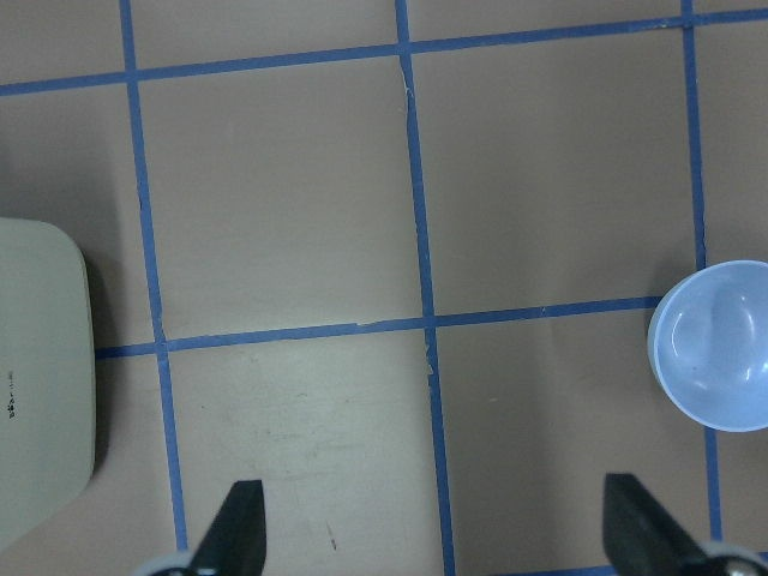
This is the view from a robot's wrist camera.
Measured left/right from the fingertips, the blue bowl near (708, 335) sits ten inches right.
